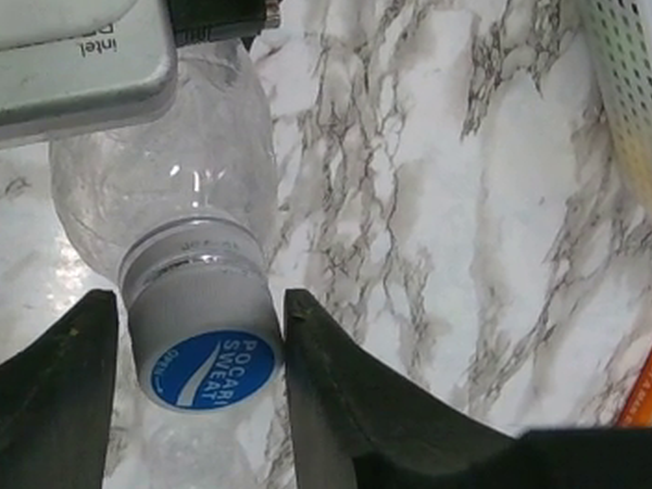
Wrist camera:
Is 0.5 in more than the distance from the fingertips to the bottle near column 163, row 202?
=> no
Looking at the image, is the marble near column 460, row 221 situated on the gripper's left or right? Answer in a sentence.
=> To bring the tool in line with the marble near column 460, row 221, nudge it right.
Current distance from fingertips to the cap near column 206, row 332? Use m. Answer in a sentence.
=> The cap near column 206, row 332 is located 0.017 m from the end effector's fingertips.
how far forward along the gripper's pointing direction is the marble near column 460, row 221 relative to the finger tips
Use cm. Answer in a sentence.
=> The remaining forward travel before the fingers are even with the marble near column 460, row 221 is 21.2 cm.
